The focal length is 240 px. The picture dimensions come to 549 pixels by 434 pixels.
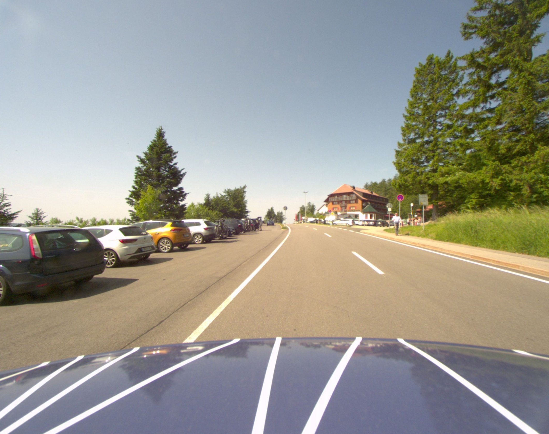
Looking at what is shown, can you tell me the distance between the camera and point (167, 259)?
10.2 metres

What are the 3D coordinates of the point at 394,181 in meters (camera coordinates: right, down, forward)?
(13.52, -3.98, 26.44)

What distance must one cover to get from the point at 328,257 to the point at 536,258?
24.3ft

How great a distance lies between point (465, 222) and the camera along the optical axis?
44.4 ft

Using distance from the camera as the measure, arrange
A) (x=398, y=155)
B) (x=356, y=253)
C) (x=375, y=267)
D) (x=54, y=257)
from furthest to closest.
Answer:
(x=398, y=155), (x=356, y=253), (x=375, y=267), (x=54, y=257)

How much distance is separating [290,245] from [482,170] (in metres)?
17.5

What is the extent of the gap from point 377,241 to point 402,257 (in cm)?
614

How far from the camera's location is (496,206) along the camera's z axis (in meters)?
19.3

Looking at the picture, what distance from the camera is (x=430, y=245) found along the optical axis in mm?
11801

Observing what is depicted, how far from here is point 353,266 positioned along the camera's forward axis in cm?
771

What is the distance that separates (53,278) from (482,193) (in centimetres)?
2795

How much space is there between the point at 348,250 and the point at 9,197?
26.5 m

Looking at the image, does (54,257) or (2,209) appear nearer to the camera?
(54,257)

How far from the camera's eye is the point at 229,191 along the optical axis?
52157 millimetres

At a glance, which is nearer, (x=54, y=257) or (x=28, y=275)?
(x=28, y=275)

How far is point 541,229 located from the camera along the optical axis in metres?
8.55

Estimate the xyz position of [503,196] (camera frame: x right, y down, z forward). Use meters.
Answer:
(19.36, -1.70, 19.65)

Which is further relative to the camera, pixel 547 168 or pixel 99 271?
pixel 547 168

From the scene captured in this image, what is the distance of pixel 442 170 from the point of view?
21777 mm

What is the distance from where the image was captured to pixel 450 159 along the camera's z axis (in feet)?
75.8

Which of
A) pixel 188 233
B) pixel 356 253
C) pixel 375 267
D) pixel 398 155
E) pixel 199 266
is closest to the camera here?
pixel 375 267

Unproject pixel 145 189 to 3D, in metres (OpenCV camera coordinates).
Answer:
(-12.13, -2.56, 22.66)

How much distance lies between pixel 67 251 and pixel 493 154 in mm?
26245
